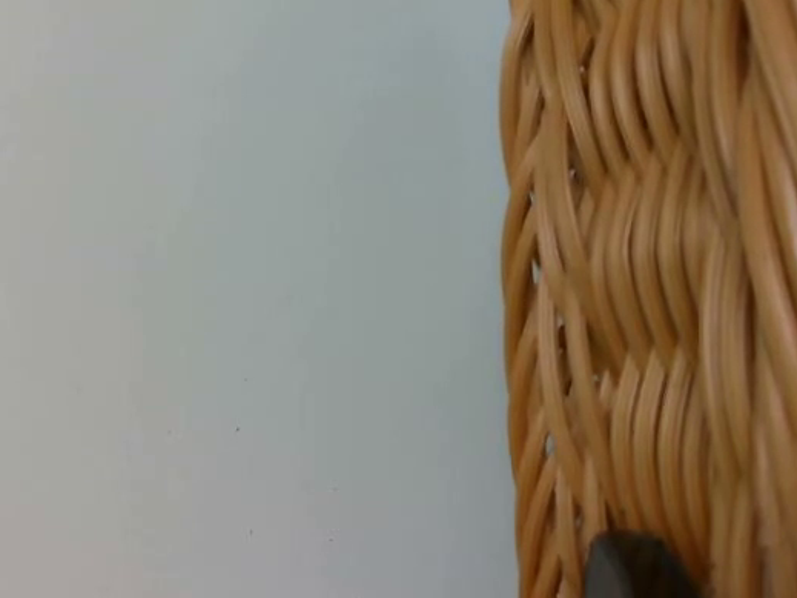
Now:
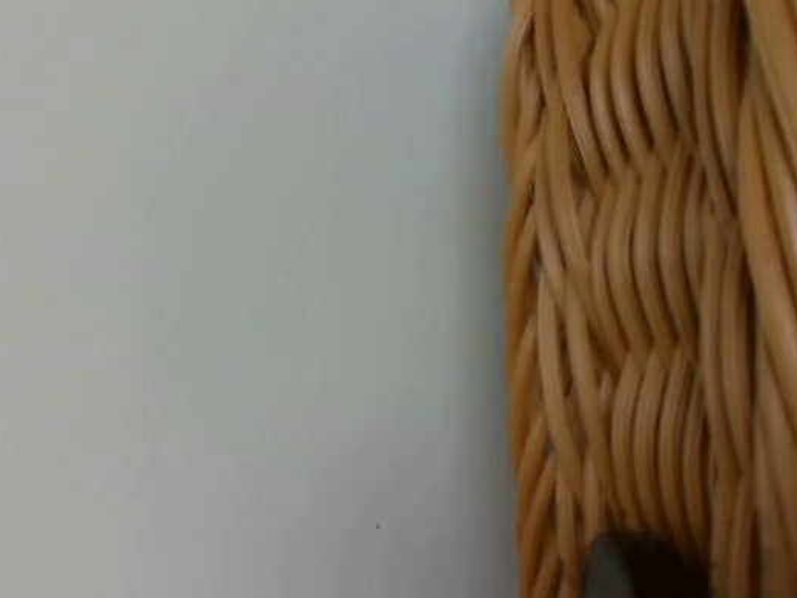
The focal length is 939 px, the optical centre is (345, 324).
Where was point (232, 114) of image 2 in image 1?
[103, 125]
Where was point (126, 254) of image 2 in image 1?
[26, 218]
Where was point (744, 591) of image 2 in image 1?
on the gripper
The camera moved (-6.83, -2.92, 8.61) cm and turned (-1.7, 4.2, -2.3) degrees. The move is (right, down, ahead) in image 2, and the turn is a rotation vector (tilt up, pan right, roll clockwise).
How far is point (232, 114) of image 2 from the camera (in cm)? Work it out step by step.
Same point in image 1: (103, 125)
Lens distortion: small
Without the rotation = (103, 125) rotated by (1.7, -4.2, 2.3) degrees = (35, 80)
Parallax in x = 35 - 232 = -197 px
Pixels from centre = 35 - 345 = -310 px
Depth = (focal length * move right - pixels from centre * move ahead) / parallax = (939 * (-6.83) - (-310) * 8.61) / (-197) = (-6413.37 - (-2669.1)) / (-197) = -3744.27 / (-197) = 19.0 cm
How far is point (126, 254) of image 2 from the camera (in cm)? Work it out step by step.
Same point in image 1: (26, 218)
Lens distortion: small
Without the rotation = (26, 218) rotated by (1.7, -4.2, 2.3) degrees = (-49, 172)
Parallax in x = -49 - 126 = -175 px
Pixels from centre = -49 - 345 = -394 px
Depth = (focal length * move right - pixels from centre * move ahead) / parallax = (939 * (-6.83) - (-394) * 8.61) / (-175) = (-6413.37 - (-3392.34)) / (-175) = -3021.03 / (-175) = 17.3 cm
